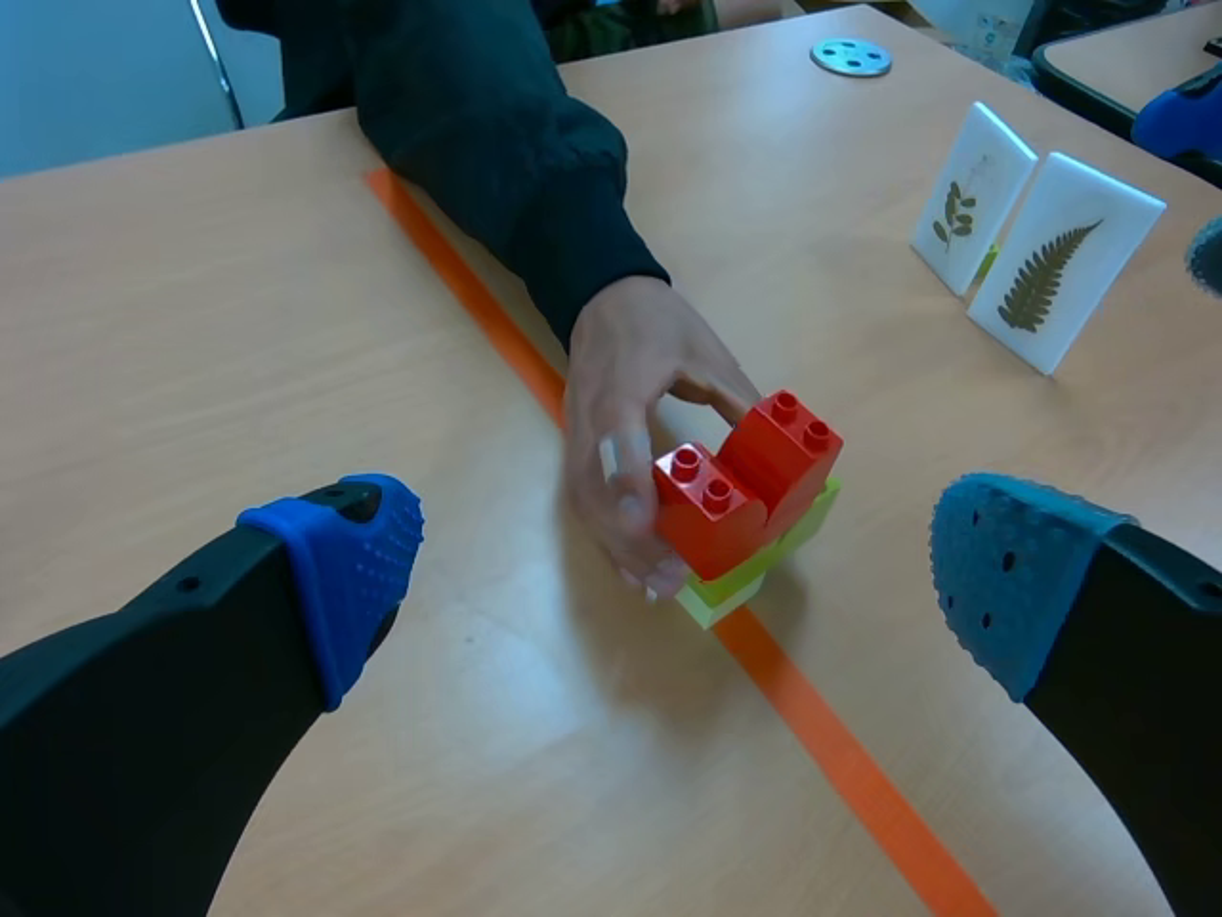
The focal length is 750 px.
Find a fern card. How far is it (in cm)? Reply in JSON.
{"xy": [1049, 262], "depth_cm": 41.6}
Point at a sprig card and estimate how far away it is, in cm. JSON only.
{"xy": [959, 199], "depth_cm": 47.2}
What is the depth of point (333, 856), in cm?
25.8
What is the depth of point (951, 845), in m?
0.274
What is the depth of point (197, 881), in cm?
7.8
